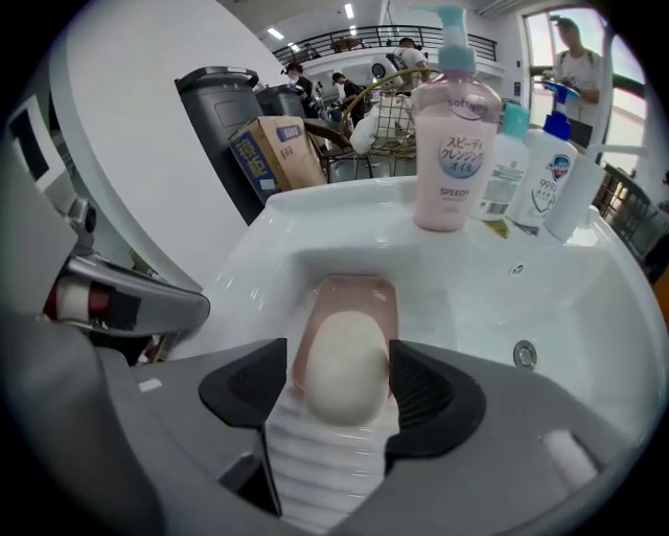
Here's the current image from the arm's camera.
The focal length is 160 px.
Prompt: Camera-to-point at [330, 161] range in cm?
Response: 119.1 cm.

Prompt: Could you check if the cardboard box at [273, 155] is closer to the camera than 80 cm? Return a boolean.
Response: True

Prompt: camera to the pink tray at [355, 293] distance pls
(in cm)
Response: 17.0 cm.

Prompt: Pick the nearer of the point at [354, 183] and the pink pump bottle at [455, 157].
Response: The pink pump bottle at [455, 157].

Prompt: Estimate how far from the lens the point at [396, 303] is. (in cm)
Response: 15.4 cm.

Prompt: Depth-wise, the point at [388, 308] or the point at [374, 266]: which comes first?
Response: The point at [388, 308].

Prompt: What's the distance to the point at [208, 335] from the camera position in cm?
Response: 11.2 cm.

